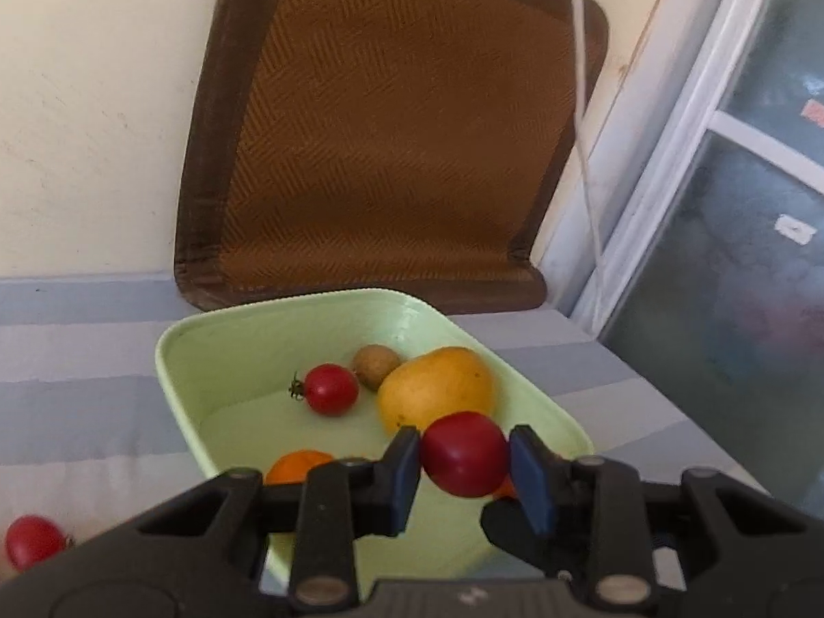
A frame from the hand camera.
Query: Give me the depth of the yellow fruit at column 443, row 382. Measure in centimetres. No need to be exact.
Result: 24
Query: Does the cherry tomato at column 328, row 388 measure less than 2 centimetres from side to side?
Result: no
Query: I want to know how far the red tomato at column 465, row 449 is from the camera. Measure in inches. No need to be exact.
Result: 6
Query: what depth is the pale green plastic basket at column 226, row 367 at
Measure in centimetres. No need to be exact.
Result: 25
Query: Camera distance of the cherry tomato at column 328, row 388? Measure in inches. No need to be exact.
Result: 10
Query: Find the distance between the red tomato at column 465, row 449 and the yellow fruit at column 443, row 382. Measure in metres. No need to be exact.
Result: 0.10
